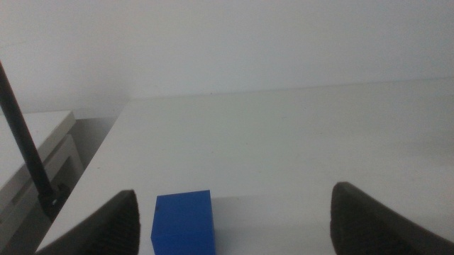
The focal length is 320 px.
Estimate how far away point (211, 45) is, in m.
0.610
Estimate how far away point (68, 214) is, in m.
0.376
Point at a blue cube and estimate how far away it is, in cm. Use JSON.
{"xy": [183, 223], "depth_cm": 27.8}
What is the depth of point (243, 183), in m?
0.400
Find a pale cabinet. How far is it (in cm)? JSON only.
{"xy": [52, 130], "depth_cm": 56.5}
